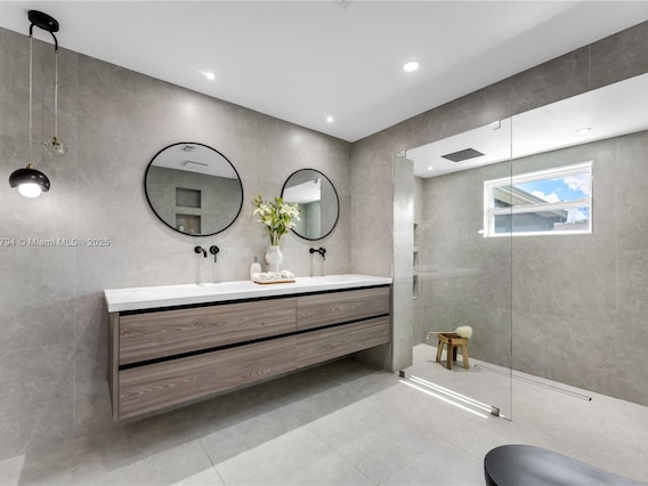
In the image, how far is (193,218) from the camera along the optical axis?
96.7 inches

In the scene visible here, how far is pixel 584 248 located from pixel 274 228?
9.33 feet

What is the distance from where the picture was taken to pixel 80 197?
2.00 meters

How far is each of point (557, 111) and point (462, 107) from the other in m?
0.69

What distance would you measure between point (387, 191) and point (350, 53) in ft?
4.79

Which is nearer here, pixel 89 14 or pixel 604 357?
pixel 89 14

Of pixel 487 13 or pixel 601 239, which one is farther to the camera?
pixel 601 239

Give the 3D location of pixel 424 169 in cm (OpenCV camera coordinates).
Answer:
(99, -72, 286)

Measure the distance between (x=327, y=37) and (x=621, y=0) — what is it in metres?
1.59

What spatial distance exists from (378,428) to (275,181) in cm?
228

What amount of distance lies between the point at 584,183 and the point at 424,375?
2324mm

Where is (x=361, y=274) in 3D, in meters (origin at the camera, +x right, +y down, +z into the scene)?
(0.43, 0.37, 3.44)

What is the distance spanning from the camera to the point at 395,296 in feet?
9.95

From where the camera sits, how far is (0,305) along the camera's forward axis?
1.77 metres

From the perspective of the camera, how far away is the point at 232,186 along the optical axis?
2.65 m

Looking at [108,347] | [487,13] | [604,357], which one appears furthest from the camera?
[604,357]

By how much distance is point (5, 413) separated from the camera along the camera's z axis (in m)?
1.77

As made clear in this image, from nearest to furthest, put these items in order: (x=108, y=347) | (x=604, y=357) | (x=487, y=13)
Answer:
(x=487, y=13), (x=108, y=347), (x=604, y=357)

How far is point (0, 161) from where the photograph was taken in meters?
1.77

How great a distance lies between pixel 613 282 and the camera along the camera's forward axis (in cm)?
246

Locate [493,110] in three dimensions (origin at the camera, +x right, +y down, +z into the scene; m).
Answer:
(1.37, -1.08, 2.37)

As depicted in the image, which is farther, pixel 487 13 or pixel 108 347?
pixel 108 347

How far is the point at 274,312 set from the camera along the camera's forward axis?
218cm
